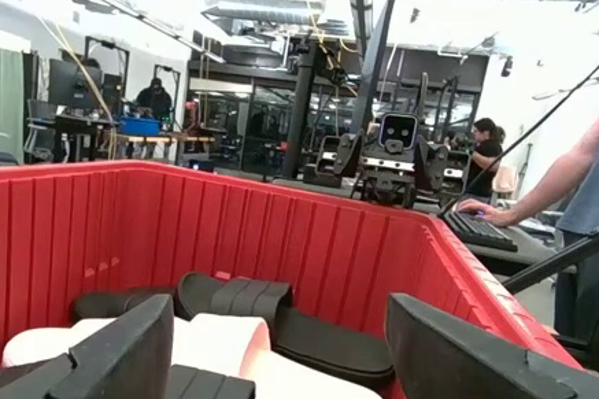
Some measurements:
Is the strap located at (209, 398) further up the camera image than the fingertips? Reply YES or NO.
NO.
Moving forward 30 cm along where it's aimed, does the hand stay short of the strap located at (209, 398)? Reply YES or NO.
NO.
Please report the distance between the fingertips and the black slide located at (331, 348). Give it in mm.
400
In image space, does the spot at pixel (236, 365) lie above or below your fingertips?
Below.
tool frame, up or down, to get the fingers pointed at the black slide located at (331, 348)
down
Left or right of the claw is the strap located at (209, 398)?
left
